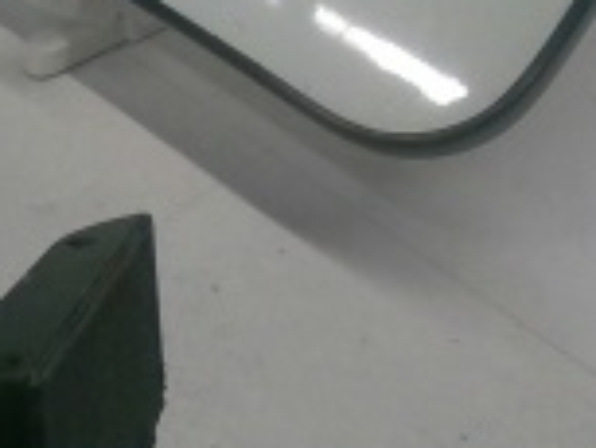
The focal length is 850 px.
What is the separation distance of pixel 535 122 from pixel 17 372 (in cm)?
18.6

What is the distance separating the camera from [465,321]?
181 millimetres

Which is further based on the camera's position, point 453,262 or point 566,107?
point 566,107

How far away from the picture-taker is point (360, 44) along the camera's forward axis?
177 millimetres

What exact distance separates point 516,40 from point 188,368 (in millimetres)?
91

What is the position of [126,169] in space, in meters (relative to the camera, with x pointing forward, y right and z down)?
(0.202, -0.040, -0.013)

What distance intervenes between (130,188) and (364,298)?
0.198 ft

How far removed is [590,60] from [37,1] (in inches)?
6.16

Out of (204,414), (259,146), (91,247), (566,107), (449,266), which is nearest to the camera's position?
(91,247)

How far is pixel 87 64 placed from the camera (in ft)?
0.744

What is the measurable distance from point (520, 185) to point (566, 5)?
5.9 cm

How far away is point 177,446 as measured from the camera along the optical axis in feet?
0.515

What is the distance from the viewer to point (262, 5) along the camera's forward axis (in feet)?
0.609

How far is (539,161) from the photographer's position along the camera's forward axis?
8.57 inches

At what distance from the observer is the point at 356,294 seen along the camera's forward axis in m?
0.183

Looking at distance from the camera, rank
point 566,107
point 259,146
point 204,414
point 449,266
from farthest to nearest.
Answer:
point 566,107 → point 259,146 → point 449,266 → point 204,414

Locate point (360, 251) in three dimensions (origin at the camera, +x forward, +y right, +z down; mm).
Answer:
(192, 14, 6)

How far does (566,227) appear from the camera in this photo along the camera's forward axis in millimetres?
203

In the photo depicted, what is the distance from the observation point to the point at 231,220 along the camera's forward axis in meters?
0.195

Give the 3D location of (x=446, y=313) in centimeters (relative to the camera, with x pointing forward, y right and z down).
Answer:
(18.2, 3.2, 1.9)

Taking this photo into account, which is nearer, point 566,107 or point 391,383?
point 391,383

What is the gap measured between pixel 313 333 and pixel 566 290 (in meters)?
0.060

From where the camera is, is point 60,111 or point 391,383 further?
point 60,111
